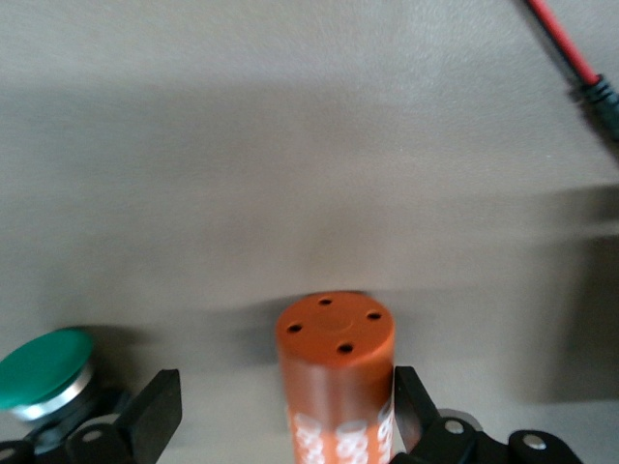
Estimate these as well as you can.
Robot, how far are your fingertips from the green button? Roughly 10.1 cm.
